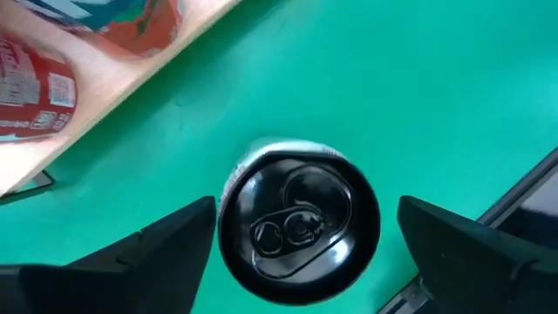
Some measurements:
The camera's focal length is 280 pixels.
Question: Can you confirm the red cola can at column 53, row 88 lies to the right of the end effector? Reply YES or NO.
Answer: NO

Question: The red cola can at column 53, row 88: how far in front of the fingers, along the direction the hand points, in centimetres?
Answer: Still 6 centimetres.

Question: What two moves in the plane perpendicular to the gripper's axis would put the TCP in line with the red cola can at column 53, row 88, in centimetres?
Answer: Shift 14 centimetres left and 4 centimetres up.

